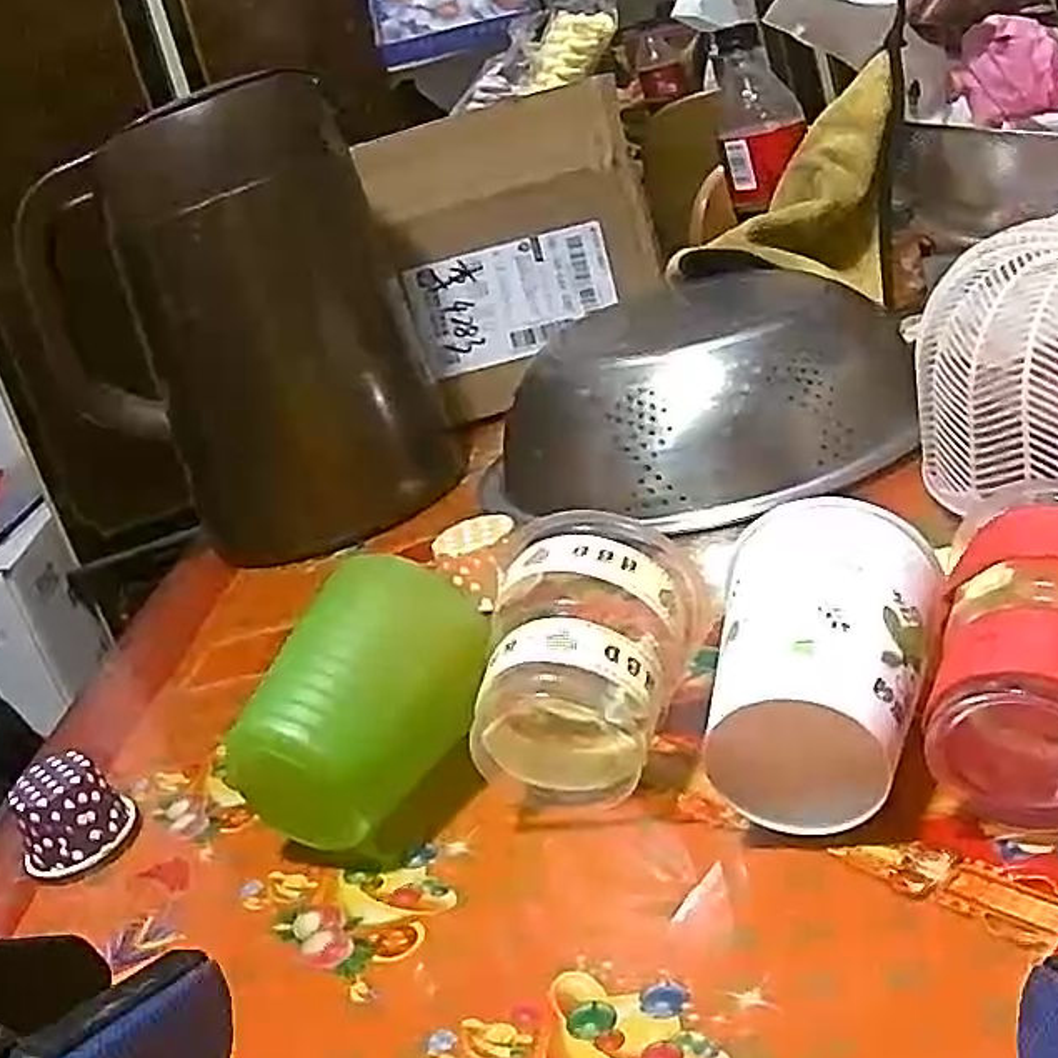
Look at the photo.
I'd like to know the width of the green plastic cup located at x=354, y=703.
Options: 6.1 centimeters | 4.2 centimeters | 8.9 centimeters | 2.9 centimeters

6.1 centimeters

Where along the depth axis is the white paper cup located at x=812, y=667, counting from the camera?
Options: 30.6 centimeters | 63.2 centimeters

30.6 centimeters

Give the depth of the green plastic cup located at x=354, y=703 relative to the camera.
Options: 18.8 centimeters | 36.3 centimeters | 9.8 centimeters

36.3 centimeters

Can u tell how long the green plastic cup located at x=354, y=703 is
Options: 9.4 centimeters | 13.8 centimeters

9.4 centimeters

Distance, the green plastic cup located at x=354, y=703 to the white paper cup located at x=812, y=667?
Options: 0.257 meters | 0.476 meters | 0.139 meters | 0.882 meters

0.139 meters

